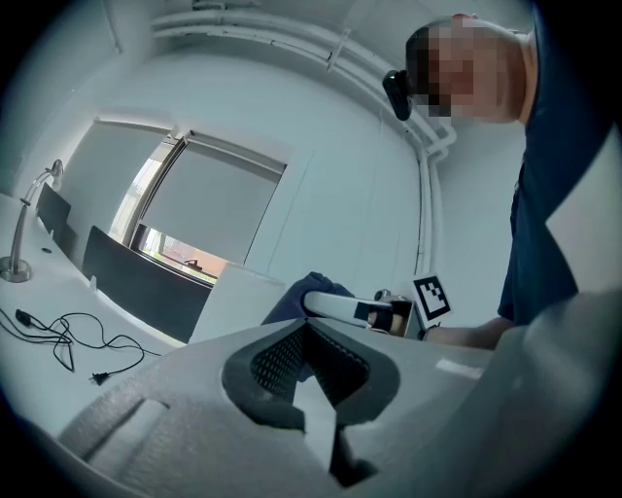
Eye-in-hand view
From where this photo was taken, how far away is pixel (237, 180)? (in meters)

0.795m

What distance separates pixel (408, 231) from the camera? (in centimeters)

93.7cm

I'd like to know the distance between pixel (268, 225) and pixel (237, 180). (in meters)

0.437m

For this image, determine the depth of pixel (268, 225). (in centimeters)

62.7cm

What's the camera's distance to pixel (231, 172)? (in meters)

0.789m

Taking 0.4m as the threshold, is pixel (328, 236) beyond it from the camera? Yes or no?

yes

